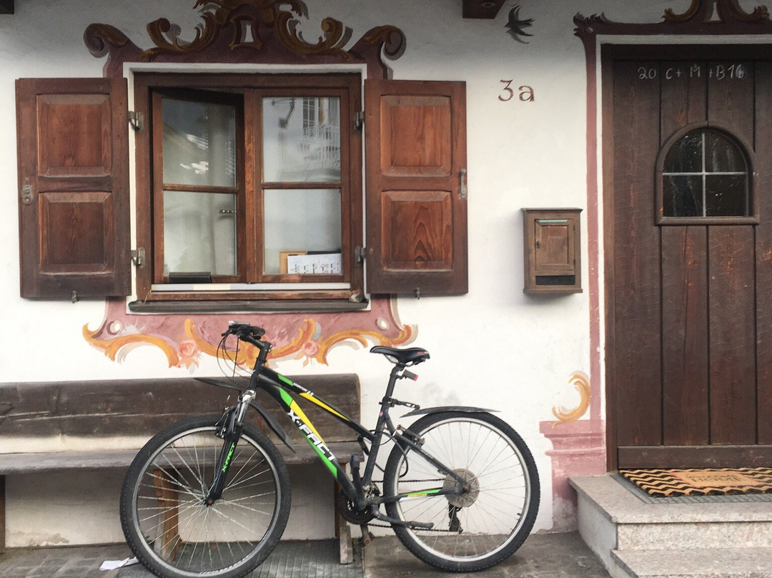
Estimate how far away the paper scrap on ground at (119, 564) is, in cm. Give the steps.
Endpoints: (99, 567), (138, 562)
Real span ≈ 19.2 cm
Span in pixels = √((138 - 99)² + (567 - 562)²) = 39 px
Focal length ≈ 720 px
Distance from the camera = focal length × real span / span in pixels = 720 × 19.2 / 39 = 354.5 cm
